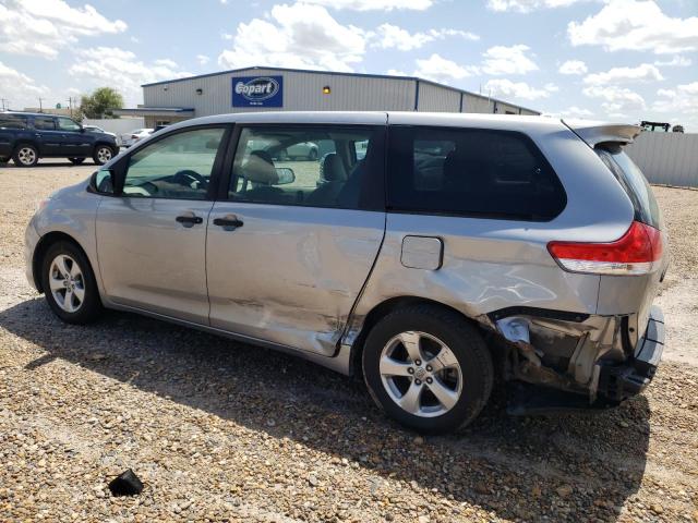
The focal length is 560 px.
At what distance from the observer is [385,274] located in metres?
3.03

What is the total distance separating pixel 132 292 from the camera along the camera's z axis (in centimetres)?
416

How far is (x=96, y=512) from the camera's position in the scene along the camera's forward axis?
7.97 feet

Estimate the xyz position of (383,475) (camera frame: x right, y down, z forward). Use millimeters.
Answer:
(170, 1062, 2775)

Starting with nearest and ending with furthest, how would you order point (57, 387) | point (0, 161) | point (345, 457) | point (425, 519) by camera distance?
point (425, 519) < point (345, 457) < point (57, 387) < point (0, 161)

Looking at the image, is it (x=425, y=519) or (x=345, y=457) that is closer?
(x=425, y=519)

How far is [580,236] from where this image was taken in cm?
259

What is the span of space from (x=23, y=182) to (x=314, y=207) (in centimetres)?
1418

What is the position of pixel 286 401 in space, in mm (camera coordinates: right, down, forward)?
(-388, 868, 3467)

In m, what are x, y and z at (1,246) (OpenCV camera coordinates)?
(-4.52, -0.19, 7.29)

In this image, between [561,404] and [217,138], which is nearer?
[561,404]

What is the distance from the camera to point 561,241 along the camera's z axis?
2613 mm

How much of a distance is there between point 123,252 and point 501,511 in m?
3.06

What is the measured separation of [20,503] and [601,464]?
110 inches

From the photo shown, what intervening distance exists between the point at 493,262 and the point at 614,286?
55cm

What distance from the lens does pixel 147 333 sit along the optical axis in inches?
177

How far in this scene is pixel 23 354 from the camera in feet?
13.0

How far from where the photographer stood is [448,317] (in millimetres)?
2898

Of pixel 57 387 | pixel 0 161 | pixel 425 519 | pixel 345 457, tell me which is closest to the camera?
pixel 425 519

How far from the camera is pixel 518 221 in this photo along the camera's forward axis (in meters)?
2.74

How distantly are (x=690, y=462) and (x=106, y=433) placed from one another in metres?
3.12

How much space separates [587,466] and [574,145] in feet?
5.40

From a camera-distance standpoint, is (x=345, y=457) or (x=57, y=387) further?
(x=57, y=387)
